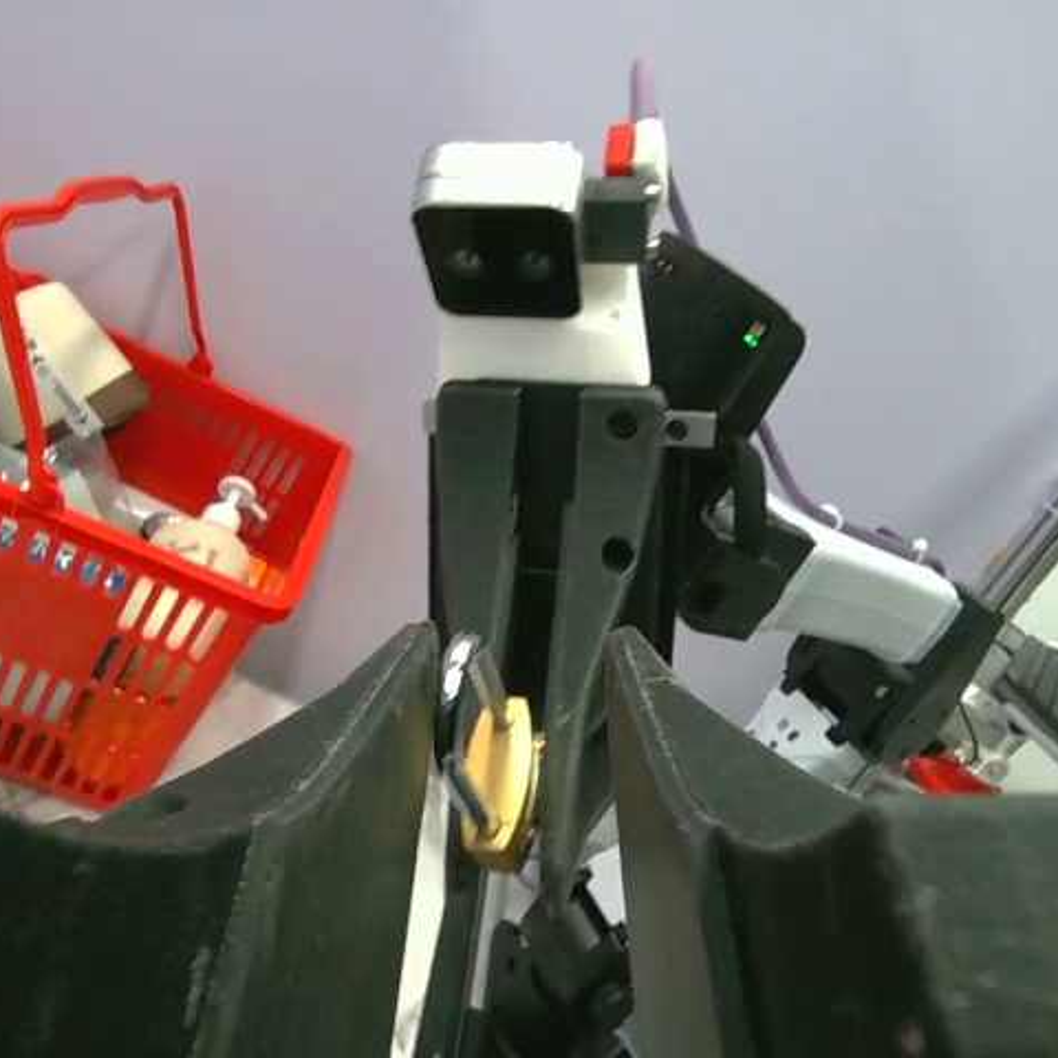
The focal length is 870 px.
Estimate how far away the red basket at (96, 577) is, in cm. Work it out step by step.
Actual span ~ 41.8 cm
Opposite edges: (96, 179), (96, 805)
Span in pixels = 805 - 179 = 626 px
Depth = focal length * actual span / span in pixels = 870 * 41.8 / 626 = 58.1 cm
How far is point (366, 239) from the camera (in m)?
0.72
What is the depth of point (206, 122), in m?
0.69
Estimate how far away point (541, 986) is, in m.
0.61
